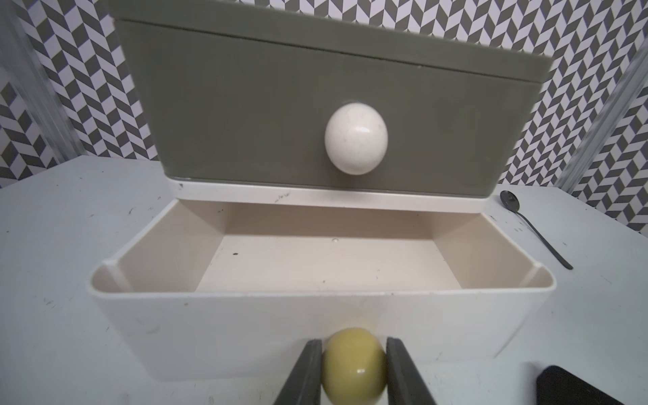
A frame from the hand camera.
(1) Judging by the image, how wide do you think the white knob is? Round it. Reply in plain English.
Solution: Best guess: 0.03 m.
